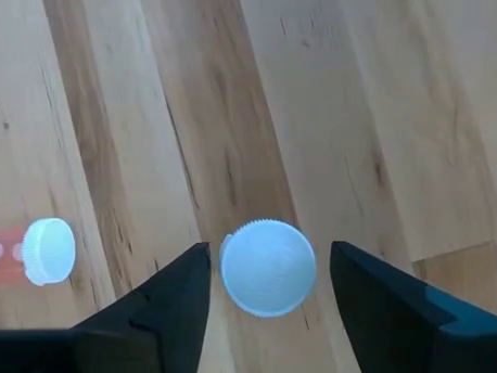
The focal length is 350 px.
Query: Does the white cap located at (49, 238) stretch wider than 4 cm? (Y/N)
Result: N.
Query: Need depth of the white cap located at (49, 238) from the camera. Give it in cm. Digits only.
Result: 14.1
